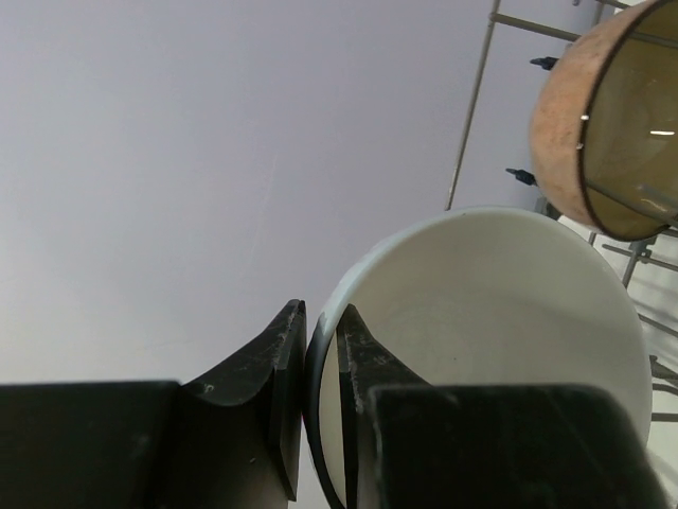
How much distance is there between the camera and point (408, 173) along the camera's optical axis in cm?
44.8

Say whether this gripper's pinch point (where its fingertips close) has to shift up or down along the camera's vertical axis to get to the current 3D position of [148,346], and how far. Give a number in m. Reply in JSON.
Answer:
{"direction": "down", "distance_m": 0.084}

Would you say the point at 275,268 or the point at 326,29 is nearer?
the point at 326,29

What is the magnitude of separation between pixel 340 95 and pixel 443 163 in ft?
0.429

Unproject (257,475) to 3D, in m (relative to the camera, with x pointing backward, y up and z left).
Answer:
(-0.061, -0.032, 0.012)

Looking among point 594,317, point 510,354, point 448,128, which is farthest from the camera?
point 448,128

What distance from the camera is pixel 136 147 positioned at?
41.0 cm

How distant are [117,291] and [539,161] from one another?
17.04 inches

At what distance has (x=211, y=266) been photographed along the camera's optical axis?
461mm

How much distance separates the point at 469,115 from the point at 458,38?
7.4cm

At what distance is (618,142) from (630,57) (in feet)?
0.143

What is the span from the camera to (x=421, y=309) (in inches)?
6.43

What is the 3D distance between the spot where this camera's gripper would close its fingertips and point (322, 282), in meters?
0.332

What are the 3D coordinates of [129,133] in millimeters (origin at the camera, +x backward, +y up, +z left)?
(-405, 125, 209)

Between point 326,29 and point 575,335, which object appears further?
point 326,29

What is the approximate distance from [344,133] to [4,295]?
0.401 meters

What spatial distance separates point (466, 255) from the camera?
0.485ft

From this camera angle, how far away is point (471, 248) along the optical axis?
0.145 m

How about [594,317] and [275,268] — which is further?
[275,268]

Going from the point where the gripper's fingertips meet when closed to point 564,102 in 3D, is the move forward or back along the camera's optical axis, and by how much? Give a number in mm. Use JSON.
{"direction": "forward", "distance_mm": 71}

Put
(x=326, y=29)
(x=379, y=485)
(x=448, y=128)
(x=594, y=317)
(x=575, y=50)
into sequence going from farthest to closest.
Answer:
(x=448, y=128) > (x=326, y=29) > (x=575, y=50) > (x=594, y=317) > (x=379, y=485)

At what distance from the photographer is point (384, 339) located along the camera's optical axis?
160 millimetres

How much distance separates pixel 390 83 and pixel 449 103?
66 mm

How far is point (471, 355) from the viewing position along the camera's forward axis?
6.77 inches

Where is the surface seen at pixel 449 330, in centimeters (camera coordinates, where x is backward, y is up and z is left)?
(-16.9, -2.9, -4.4)

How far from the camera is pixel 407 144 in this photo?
437 millimetres

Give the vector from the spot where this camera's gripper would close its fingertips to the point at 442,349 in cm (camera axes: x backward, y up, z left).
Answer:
(-2.1, -2.0, -4.7)
